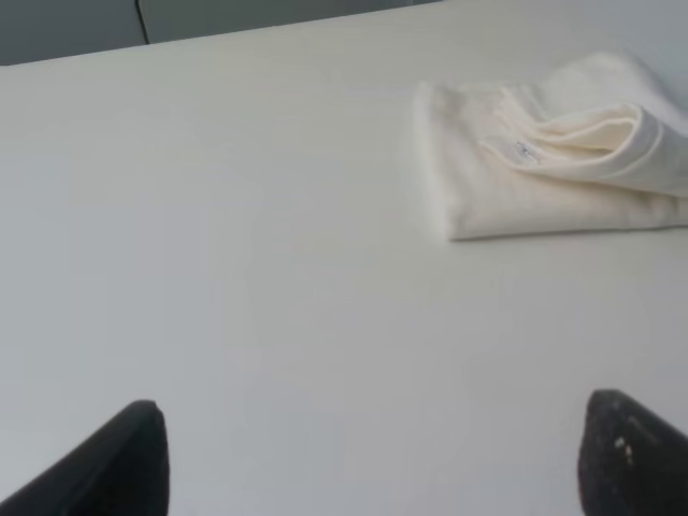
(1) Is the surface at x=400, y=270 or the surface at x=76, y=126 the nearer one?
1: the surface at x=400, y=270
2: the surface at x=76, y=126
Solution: 1
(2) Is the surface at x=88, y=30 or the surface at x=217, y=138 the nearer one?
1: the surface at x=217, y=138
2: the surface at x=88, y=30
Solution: 1
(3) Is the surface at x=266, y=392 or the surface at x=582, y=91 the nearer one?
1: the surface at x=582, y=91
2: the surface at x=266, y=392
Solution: 2
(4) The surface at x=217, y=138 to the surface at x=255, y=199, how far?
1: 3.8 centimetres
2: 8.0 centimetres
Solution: 2
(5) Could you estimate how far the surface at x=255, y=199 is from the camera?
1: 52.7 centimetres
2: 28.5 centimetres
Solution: 1
